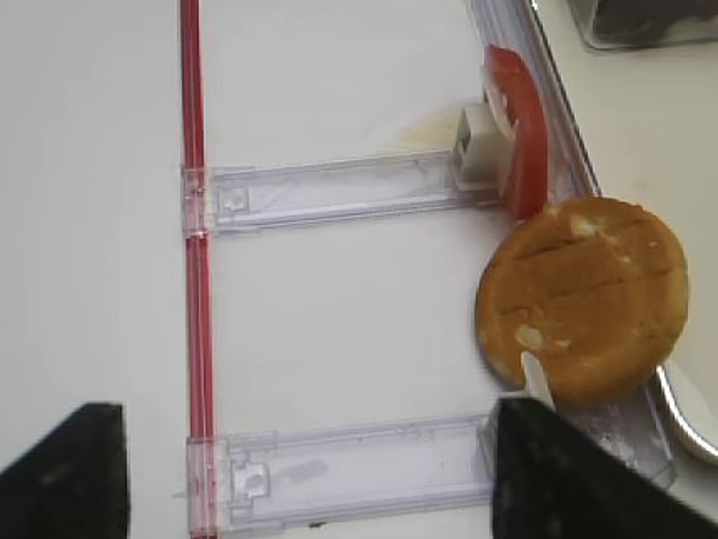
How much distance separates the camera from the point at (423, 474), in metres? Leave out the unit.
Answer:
0.33
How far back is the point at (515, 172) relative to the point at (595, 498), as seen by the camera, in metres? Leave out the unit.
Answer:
0.27
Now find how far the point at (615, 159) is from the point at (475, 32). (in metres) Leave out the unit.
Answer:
0.11
